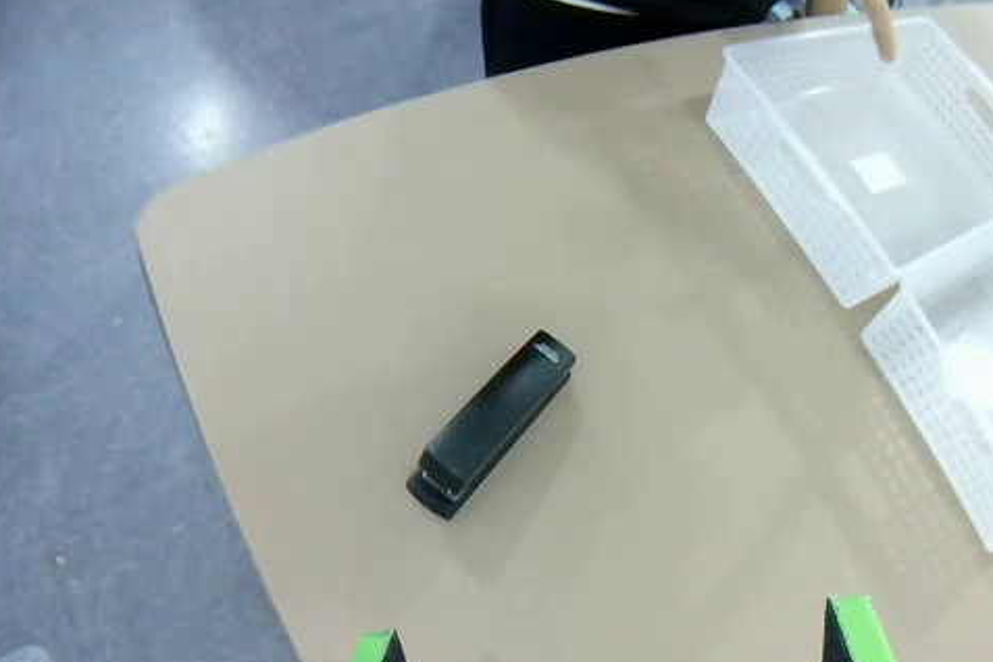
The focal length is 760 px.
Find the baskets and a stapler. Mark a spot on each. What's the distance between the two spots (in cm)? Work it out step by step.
Baskets: pixel (773, 136), depth ≈ 50.3 cm
Stapler: pixel (494, 423), depth ≈ 39.5 cm
Offset in the image plane ≈ 28.3 cm
Depth offset = 50.3 - 39.5 = 10.8 cm
Straight-line distance = √(offset in the image plane² + depth offset²) = √(28.3² + 10.8²) = 30.3 cm
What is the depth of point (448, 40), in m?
1.774
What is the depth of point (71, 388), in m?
1.296
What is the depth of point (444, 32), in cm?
178.0
